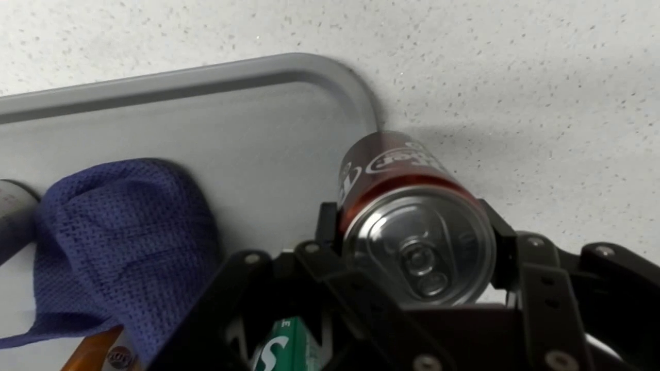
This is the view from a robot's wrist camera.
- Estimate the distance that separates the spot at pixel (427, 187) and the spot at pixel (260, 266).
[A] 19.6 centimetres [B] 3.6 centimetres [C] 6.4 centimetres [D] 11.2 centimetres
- [C]
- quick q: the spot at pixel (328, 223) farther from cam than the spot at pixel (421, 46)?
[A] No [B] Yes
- [A]
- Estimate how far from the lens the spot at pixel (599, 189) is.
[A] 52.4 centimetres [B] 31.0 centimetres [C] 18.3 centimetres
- [B]
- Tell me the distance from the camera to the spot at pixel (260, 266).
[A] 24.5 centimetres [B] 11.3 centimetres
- [B]
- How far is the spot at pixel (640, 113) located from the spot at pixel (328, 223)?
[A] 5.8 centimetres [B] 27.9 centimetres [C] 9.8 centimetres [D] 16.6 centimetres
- [B]
